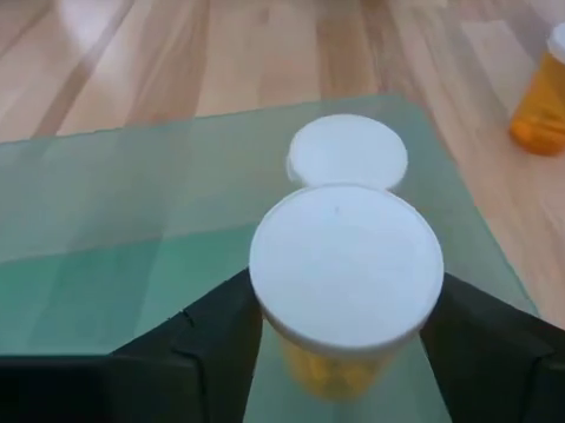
Operator: Can the hand, opened 30 mm, get around the white cap located at (347, 259)?
[A] No
[B] Yes
Robot: A
Operator: Work out how far the white cap located at (347, 259) is from the camera's viewpoint.
[A] 41 mm
[B] 84 mm
Robot: B
